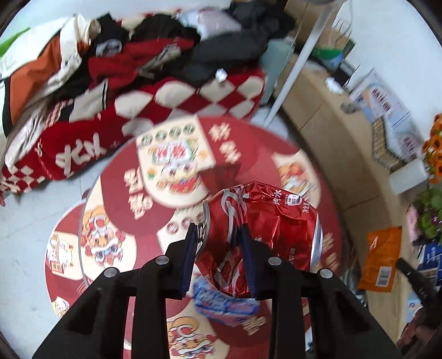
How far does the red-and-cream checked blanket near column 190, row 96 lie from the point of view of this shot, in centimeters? Relative to the camera, the red-and-cream checked blanket near column 190, row 96 sits at a depth of 62.9 cm.
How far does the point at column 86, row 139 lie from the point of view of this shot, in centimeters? Relative to the camera, the point at column 86, row 139 sits at a depth of 53.3 cm.
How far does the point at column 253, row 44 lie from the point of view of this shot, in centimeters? Relative to the camera, the point at column 253, row 44 sits at a depth of 49.9 cm.
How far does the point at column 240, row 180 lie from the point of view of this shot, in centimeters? Relative to the camera, the point at column 240, row 180 sits at a depth of 35.6 cm.
